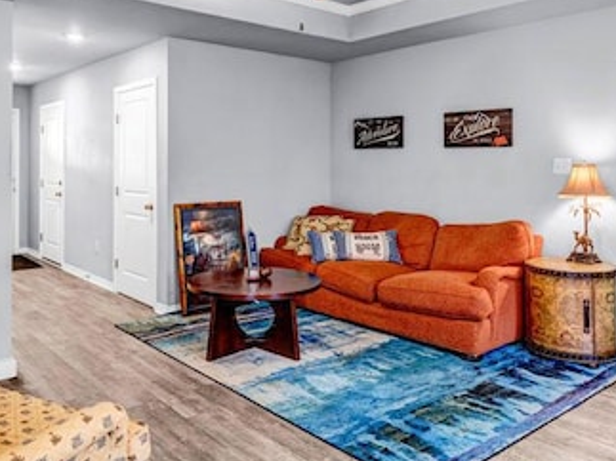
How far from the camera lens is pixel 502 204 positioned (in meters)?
4.82

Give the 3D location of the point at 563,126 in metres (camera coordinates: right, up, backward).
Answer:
(1.88, 0.78, -4.42)

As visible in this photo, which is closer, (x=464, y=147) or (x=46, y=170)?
(x=464, y=147)

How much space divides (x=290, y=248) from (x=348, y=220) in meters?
0.61

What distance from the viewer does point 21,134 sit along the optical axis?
811cm

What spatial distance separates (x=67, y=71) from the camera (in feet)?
22.1

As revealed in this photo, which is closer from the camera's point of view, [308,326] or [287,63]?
[308,326]

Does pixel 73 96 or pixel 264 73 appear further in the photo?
pixel 73 96

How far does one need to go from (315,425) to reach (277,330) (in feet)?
3.64

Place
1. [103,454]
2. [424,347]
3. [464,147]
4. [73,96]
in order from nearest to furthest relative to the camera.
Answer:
[103,454] → [424,347] → [464,147] → [73,96]

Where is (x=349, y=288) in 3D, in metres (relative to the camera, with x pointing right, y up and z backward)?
(0.32, -0.44, -4.68)

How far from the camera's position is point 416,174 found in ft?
17.7

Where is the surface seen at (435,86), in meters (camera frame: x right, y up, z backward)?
(1.12, 1.29, -5.17)

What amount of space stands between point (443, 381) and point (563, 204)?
1.78 meters

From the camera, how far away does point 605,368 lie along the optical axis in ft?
12.9

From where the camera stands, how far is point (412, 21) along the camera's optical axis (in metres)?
4.56

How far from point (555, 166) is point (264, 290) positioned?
7.99ft

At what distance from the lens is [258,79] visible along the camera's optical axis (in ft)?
17.9

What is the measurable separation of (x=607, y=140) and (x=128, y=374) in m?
3.59

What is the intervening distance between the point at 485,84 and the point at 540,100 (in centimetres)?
49

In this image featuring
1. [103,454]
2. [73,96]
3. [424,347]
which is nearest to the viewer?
[103,454]

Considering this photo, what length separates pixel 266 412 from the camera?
3126 millimetres

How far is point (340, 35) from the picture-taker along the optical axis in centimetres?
500
